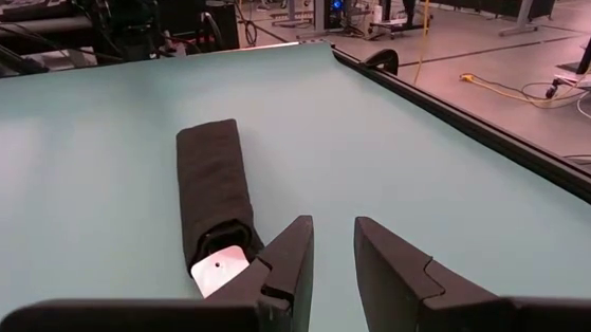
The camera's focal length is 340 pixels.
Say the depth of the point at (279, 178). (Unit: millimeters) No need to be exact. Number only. 349
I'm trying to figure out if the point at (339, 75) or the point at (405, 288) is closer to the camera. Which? point at (405, 288)
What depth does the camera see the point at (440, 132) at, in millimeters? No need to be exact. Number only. 405
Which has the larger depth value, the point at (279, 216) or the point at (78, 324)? point at (279, 216)
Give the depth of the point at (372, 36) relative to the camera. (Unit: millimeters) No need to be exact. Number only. 3557
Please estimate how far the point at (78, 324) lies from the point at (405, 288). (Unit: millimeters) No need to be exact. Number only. 56
